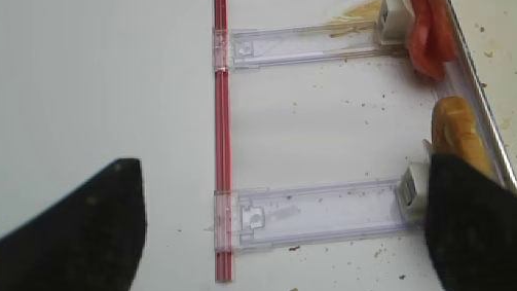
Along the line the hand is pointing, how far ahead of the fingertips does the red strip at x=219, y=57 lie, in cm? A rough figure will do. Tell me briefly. 28 cm.
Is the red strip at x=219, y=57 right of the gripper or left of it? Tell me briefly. Confirmed: left.
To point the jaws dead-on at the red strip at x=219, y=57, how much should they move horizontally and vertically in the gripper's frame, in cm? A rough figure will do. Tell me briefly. It's 5 cm to the left and 6 cm down.
